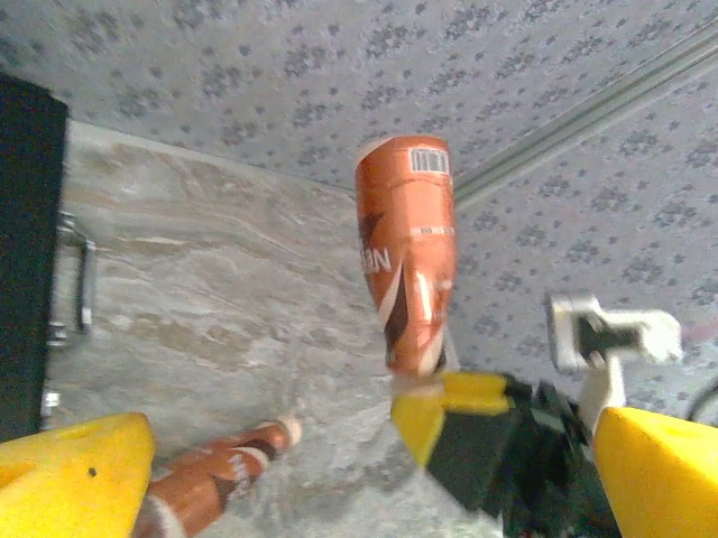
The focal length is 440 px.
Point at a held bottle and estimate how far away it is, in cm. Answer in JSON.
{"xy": [406, 263], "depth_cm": 24.0}
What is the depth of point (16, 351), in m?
0.274
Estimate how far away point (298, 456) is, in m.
0.458
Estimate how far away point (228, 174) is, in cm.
53.6
